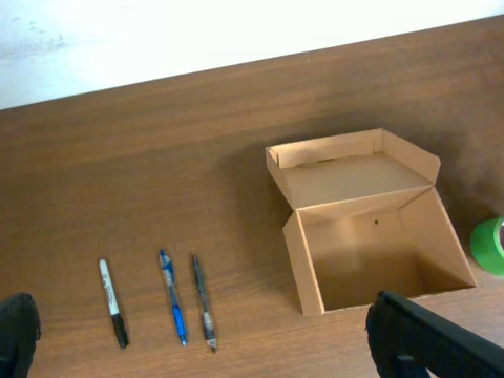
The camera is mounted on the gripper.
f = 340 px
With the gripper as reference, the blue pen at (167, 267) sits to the left.
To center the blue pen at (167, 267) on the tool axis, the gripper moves 0.066 m to the left and 0.269 m down.
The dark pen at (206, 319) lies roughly 0.436 m from the fingertips.
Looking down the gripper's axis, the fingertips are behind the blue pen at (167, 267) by 0.353 m.
